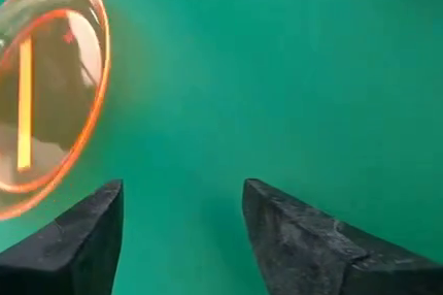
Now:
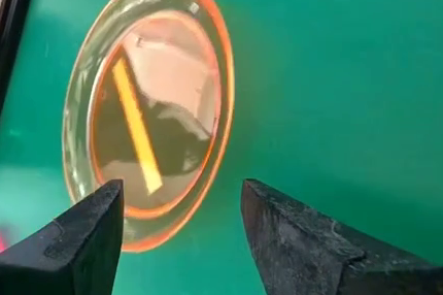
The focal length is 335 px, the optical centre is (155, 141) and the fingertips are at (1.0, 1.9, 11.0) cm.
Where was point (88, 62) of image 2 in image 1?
out of view
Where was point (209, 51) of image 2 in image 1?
[97, 51]
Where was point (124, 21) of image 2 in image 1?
[34, 9]
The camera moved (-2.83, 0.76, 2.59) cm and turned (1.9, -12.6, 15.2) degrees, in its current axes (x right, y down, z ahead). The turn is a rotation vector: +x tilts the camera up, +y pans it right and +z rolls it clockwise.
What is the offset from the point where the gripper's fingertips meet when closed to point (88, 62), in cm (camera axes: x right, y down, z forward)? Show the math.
Match in image 1: out of view, so can't triangulate
Depth: about 26.1 cm
Right of the camera = (x - centre x) * depth / focal length = (88 - 155) * 26.1 / 335 = -5.2 cm
Down from the camera = (y - centre y) * depth / focal length = (62 - 141) * 26.1 / 335 = -6.2 cm
Offset = (right, down, depth) - fingertips = (-5.2, -6.2, 26.1) - (1.0, 1.9, 11.0) = (-6.2, -8.1, 15.1) cm
Between the fingers? no
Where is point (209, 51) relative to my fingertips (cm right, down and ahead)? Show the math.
Match in image 1: (97, 51)
Lens distortion: small
Corrected for the turn = (97, 51) rotated by (-1.9, 12.6, -15.2) degrees = (151, 73)
Disparity in x = 151 - 209 = -58 px
Pixels from centre = 151 - 155 = -4 px
Depth = (focal length * move right - pixels from centre * move ahead) / disparity = (335 * (-2.83) - (-4) * 2.59) / (-58) = (-948.05 - (-10.36)) / (-58) = -937.69 / (-58) = 16.2 cm
Right of the camera = (x - centre x) * depth / focal length = (209 - 155) * 16.2 / 335 = 2.6 cm
Down from the camera = (y - centre y) * depth / focal length = (51 - 141) * 16.2 / 335 = -4.4 cm
Offset = (right, down, depth) - fingertips = (2.6, -4.4, 16.2) - (1.0, 1.9, 11.0) = (1.6, -6.3, 5.2) cm
Between the fingers? no
